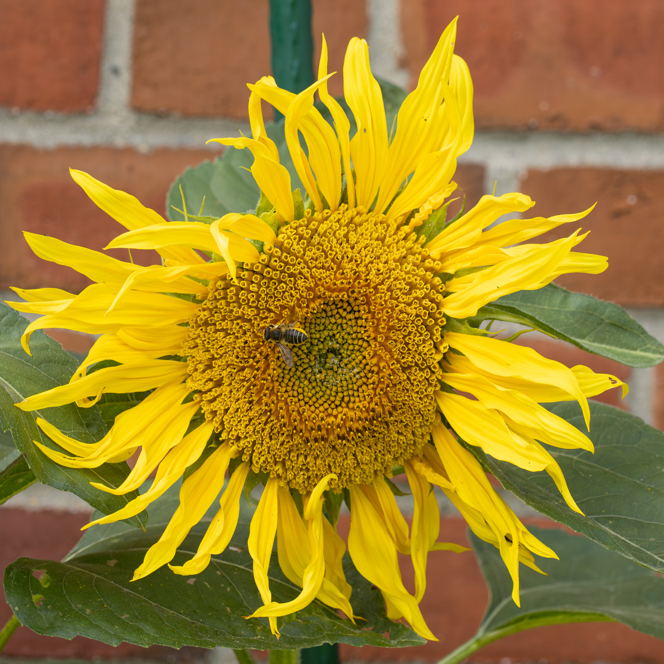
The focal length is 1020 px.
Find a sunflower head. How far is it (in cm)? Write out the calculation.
Pixel: (325, 347)
Edges: (139, 574), (470, 77)
Span in pixels = sqrt((470 - 139)^2 + (574 - 77)^2) = 597 px
Actual span: about 19.2 cm
Depth = focal length * actual span / span in pixels = 1020 * 19.2 / 597 = 32.8 cm
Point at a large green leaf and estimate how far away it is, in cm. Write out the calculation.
Pixel: (181, 599)
Edges: (5, 576), (420, 639)
Span in pixels = sqrt((420 - 5)^2 + (639 - 576)^2) = 420 px
Actual span: about 13.5 cm
Depth = focal length * actual span / span in pixels = 1020 * 13.5 / 420 = 32.8 cm
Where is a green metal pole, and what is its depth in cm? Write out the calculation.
Pixel: (292, 79)
Edges: (288, 0), (312, 660)
Span in pixels = sqrt((312 - 288)^2 + (660 - 0)^2) = 660 px
Actual span: about 23.7 cm
Depth = focal length * actual span / span in pixels = 1020 * 23.7 / 660 = 36.6 cm
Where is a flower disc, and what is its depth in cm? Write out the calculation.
Pixel: (339, 354)
Edges: (270, 473), (385, 218)
Span in pixels = sqrt((385 - 270)^2 + (473 - 218)^2) = 280 px
Actual span: about 9.1 cm
Depth = focal length * actual span / span in pixels = 1020 * 9.1 / 280 = 33.1 cm
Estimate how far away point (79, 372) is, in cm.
30.9
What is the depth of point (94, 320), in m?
0.311
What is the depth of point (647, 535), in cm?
32.6
